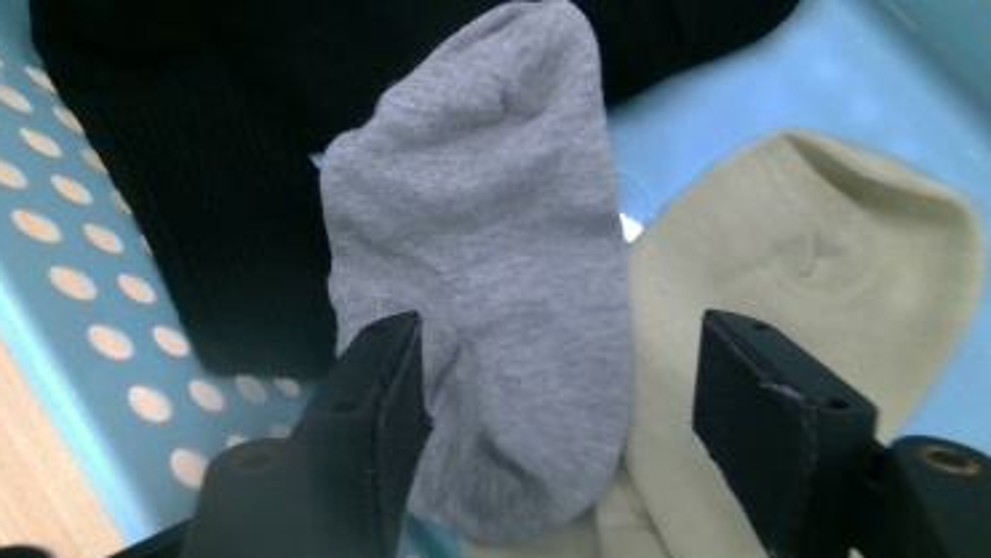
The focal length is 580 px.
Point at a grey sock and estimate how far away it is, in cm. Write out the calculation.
Pixel: (468, 190)
Edges: (445, 45), (515, 539)
Size in the image = √((515 - 445)² + (539 - 45)²) = 499 px
True size ≈ 12.5 cm
Depth = focal length × true size / size in the image = 580 × 12.5 / 499 = 14.5 cm
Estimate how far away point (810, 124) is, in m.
0.16
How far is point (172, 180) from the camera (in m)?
0.15
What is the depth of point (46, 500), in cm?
19.6
